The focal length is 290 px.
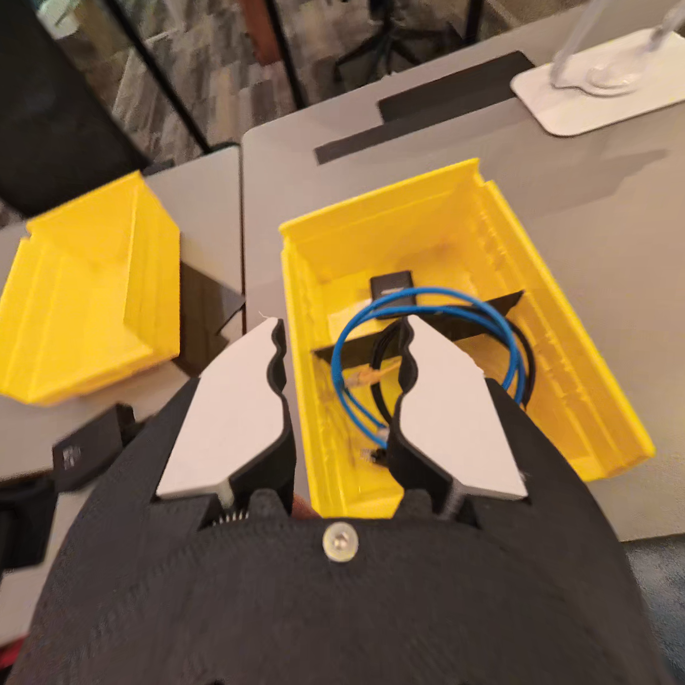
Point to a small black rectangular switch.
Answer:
(391, 287)

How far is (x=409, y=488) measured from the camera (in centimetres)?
7.3

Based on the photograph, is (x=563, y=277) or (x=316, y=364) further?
(x=563, y=277)

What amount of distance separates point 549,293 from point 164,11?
199.21 inches

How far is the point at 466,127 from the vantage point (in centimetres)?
45.2

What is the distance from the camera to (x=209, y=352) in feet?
1.347

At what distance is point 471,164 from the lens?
285 millimetres

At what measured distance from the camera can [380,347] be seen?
25.9 centimetres

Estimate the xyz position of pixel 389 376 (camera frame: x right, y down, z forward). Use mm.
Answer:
(54, 39, 326)

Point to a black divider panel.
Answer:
(493, 302)

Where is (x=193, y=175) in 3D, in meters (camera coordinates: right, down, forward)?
(-0.305, -0.341, 0.588)

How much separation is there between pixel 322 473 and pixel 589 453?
20.1 centimetres

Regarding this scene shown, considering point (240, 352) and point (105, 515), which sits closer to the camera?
point (105, 515)

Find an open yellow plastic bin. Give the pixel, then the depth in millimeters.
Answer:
(563,333), 215 millimeters

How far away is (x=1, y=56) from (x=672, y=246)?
1303mm

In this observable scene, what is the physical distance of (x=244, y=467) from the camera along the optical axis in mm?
64

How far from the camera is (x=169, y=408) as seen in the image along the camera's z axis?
3.11 inches

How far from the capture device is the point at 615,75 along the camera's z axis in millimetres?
409

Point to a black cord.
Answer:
(531, 365)

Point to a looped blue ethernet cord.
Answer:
(426, 300)

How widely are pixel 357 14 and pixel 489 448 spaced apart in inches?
127.30

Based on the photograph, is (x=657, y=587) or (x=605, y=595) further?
(x=657, y=587)
